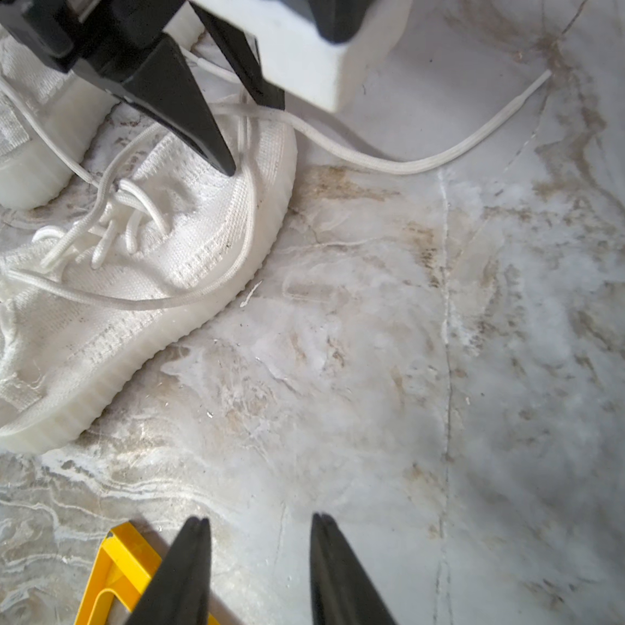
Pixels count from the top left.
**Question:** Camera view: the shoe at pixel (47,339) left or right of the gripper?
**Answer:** The shoe at pixel (47,339)? left.

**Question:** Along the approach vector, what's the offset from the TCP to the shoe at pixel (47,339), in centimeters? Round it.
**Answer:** That'd be 9 centimeters.

